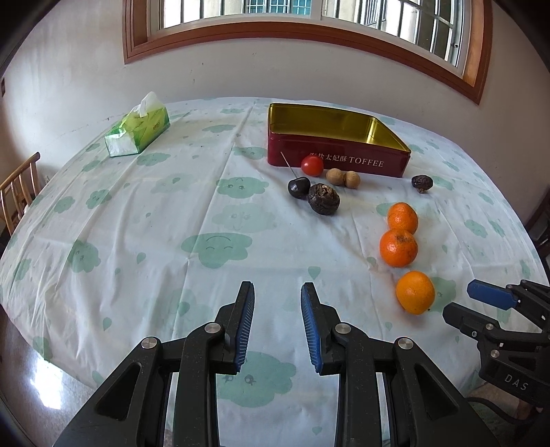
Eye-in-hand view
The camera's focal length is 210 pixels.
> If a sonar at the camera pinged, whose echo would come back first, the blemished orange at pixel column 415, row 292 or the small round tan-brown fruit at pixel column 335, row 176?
the blemished orange
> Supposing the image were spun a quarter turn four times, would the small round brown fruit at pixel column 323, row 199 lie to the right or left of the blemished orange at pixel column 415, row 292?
left
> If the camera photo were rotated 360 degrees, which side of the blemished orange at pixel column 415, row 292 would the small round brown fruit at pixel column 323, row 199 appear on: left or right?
left
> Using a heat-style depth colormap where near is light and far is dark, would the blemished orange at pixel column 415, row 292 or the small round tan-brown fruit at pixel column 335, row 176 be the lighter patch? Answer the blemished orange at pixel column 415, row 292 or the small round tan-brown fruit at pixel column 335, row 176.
the blemished orange
